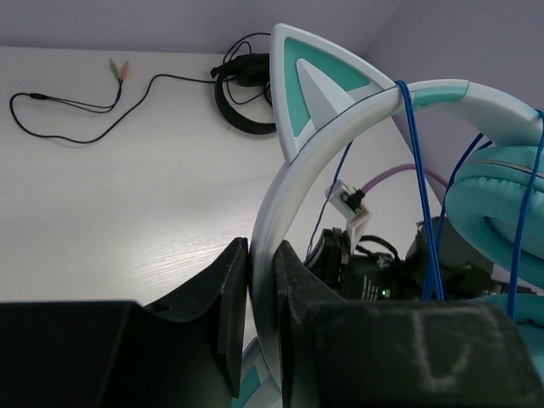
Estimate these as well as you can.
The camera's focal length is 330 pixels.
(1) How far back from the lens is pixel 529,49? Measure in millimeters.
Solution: 588 millimeters
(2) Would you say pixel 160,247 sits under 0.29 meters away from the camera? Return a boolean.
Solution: false
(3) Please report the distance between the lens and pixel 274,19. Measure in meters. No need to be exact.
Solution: 0.69 meters
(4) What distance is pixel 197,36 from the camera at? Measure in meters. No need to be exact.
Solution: 0.66 meters
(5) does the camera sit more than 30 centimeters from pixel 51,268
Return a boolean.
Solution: true
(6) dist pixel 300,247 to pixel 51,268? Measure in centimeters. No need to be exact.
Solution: 37 centimeters
